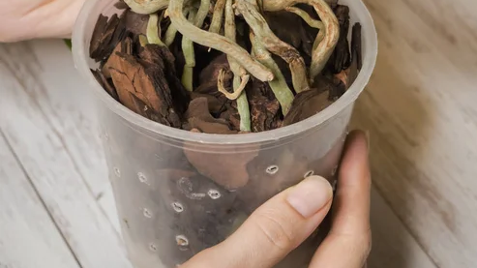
Looking at the pine bark piece located at [141, 86], how wide is it?
About 2.1 cm across.
